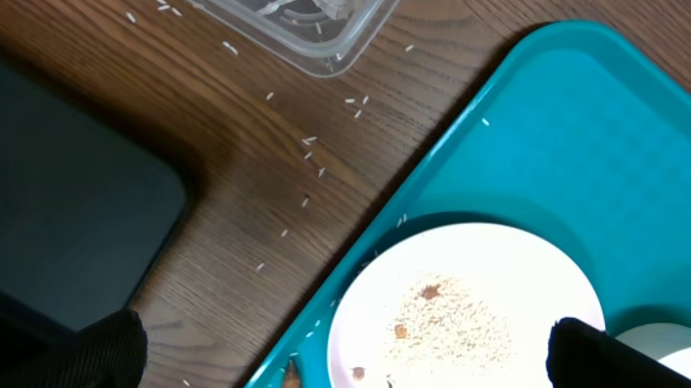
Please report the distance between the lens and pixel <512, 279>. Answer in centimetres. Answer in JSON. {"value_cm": 28.6}
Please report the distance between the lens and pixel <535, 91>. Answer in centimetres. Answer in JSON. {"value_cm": 26.6}
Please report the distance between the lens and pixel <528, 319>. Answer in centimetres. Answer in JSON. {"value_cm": 29.3}
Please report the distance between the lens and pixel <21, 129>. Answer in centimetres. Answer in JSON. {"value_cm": 26.6}
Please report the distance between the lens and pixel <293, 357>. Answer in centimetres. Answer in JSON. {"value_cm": 30.5}
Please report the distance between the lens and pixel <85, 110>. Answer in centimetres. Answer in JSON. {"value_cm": 26.6}
